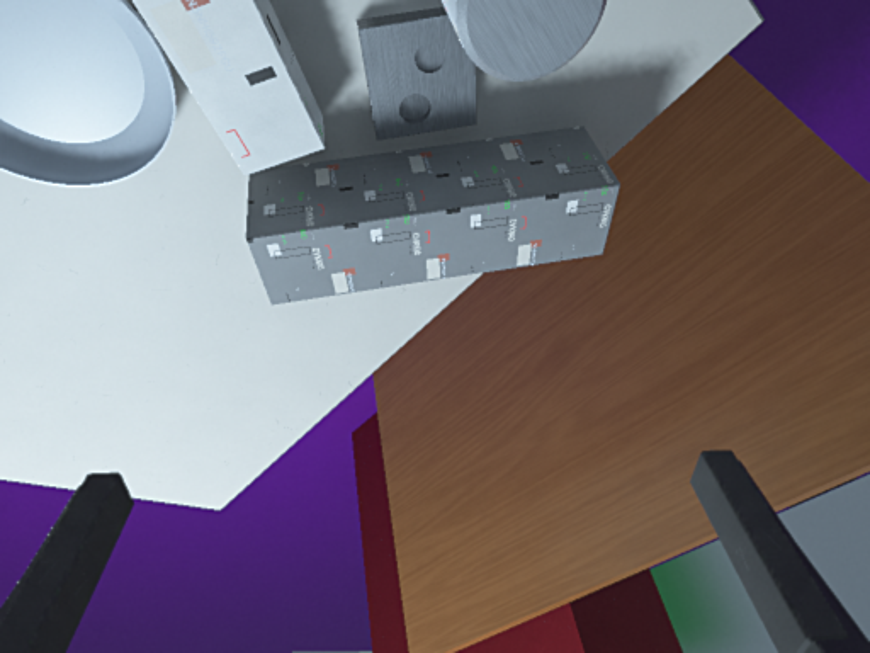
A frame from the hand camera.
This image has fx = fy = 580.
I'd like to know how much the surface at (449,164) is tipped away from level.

90 deg.

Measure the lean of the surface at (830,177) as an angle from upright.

0 deg.

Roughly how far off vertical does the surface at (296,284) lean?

90 deg.

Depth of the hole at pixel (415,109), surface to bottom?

6 mm.

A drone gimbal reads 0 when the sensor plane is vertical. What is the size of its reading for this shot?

39 deg.

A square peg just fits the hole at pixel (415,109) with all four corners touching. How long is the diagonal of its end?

22 mm.

